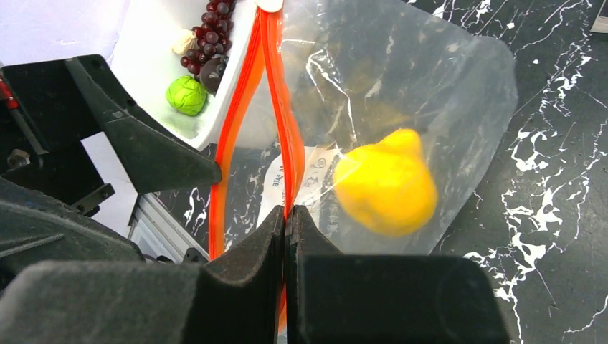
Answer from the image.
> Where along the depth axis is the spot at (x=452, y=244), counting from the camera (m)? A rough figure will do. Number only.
0.33
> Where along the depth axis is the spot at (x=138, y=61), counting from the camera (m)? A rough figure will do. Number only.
0.54
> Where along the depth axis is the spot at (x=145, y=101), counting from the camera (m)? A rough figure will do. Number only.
0.55
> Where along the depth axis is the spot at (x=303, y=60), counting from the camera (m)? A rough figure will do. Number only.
0.41
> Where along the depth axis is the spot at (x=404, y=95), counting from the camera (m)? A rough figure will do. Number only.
0.36
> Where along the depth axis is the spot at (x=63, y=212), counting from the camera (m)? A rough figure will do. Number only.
0.13
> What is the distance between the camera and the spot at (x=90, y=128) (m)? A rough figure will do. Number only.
0.21
